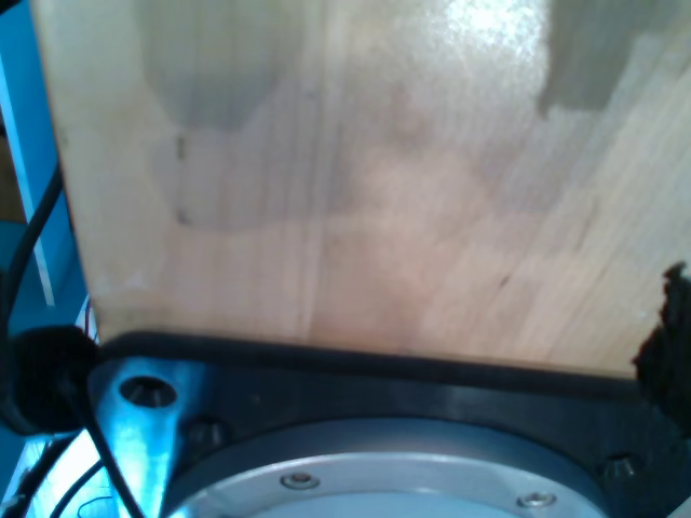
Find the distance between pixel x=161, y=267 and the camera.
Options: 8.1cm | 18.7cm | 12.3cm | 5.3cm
12.3cm

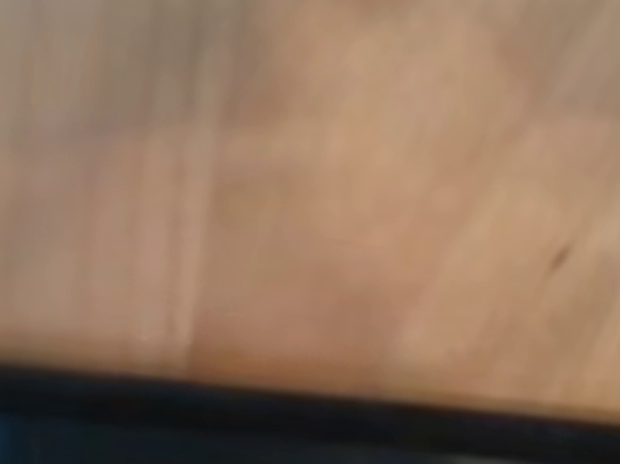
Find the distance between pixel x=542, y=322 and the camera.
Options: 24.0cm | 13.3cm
13.3cm

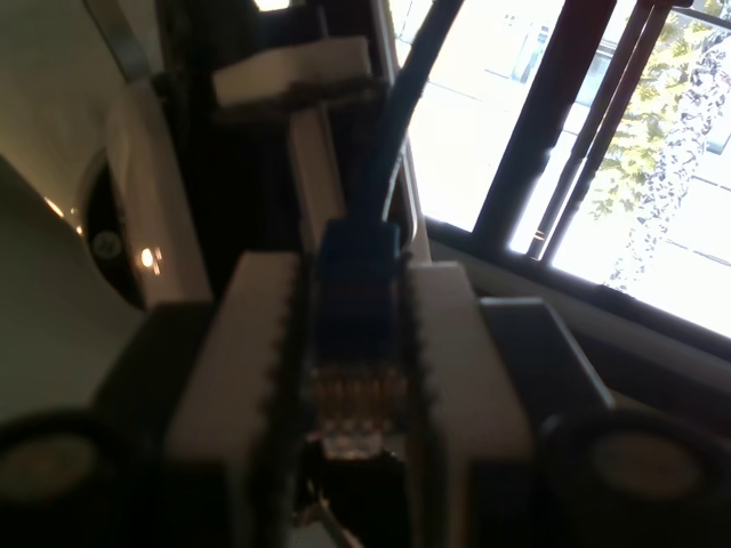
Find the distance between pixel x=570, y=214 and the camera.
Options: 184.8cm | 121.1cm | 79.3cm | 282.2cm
282.2cm

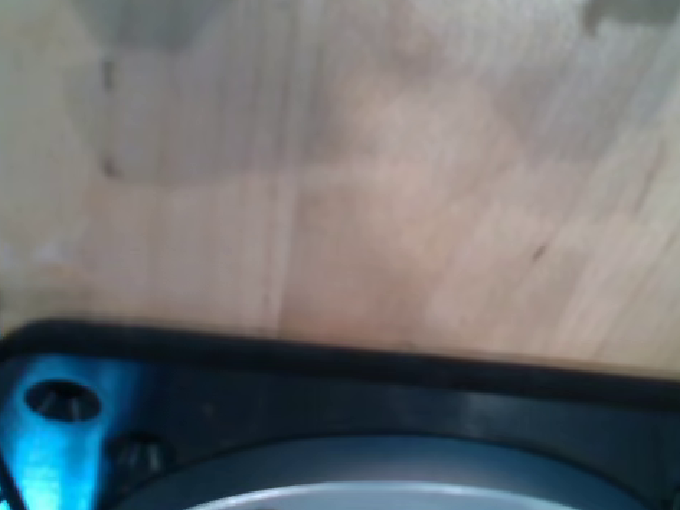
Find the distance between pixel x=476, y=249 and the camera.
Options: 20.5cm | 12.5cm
12.5cm

